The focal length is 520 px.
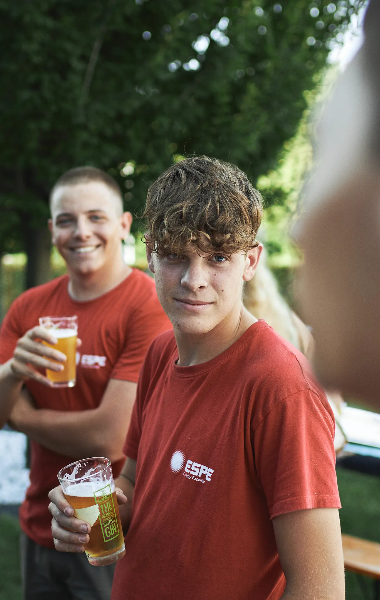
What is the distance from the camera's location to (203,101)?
5188 mm

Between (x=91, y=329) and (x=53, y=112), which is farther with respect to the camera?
(x=53, y=112)

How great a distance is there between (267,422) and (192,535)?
0.43 meters

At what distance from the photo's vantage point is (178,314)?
1.64 m

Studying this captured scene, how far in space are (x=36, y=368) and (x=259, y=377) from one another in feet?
5.38

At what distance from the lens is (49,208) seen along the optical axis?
4777 millimetres

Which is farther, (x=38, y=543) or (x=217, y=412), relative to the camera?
(x=38, y=543)

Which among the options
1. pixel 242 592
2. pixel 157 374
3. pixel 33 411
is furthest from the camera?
pixel 33 411

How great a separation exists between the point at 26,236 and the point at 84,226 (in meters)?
3.13

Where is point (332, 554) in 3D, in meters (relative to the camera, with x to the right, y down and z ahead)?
(0.35, 0.63, 1.29)

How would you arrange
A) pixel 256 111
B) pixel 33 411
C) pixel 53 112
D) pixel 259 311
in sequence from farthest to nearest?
pixel 256 111
pixel 53 112
pixel 259 311
pixel 33 411

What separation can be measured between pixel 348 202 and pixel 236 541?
1.29 metres

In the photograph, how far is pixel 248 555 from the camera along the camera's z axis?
1448 mm

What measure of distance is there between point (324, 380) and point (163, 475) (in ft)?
4.31

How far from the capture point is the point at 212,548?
57.6 inches

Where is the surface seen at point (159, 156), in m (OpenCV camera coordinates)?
(-0.29, -1.33, 4.84)

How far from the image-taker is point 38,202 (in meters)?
4.77

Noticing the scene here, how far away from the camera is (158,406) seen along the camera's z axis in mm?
1817

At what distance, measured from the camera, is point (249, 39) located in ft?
16.0

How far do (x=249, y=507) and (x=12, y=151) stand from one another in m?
4.14

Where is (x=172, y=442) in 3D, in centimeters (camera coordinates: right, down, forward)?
(-6, 45, 165)

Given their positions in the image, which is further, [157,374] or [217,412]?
[157,374]

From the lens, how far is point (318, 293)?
417 mm
